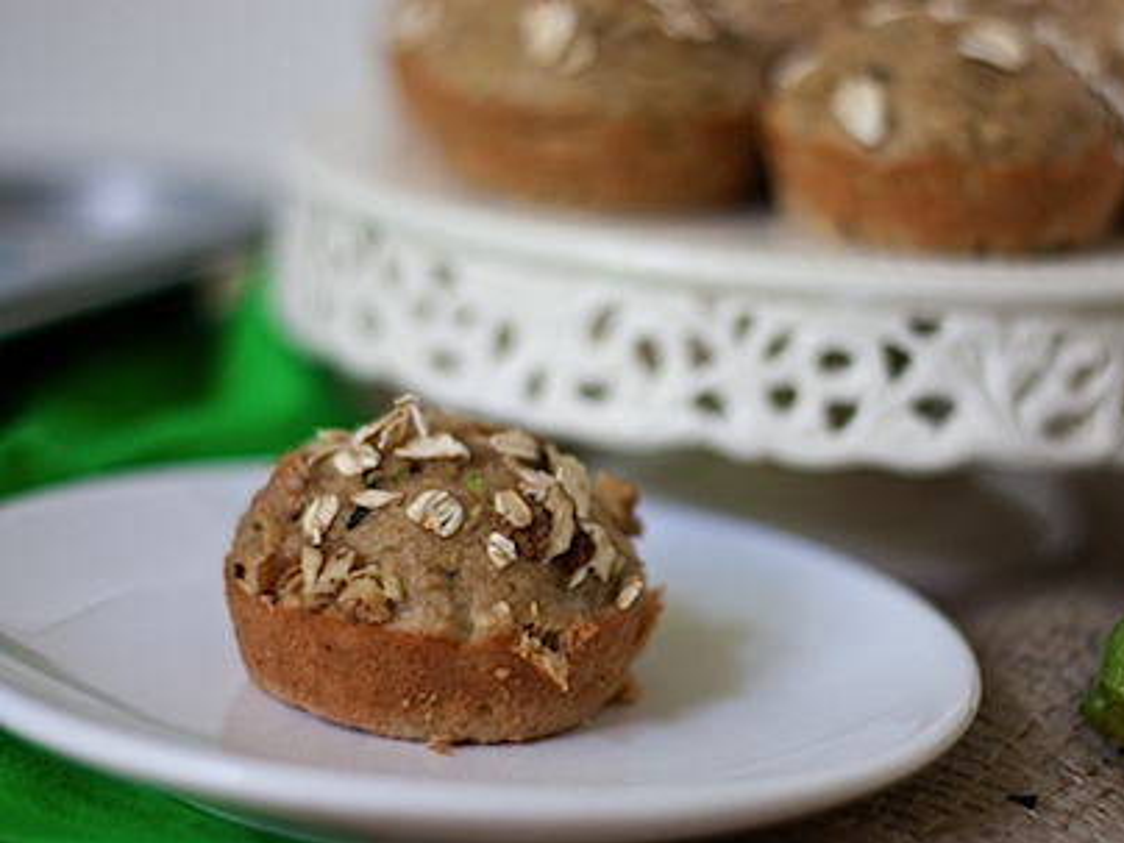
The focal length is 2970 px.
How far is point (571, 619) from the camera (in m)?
0.467
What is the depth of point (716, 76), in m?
0.589
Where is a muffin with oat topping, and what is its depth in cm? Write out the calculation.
Position in the image: (438, 582)
Edge pixels: (226, 560), (655, 605)
Apparent size = √((655 − 226)² + (605 − 560)²) = 431 px
Real size ≈ 6.8 cm
Distance from the camera = focal length × real size / apparent size = 2970 × 6.8 / 431 = 46.9 cm
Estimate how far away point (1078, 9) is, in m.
0.613
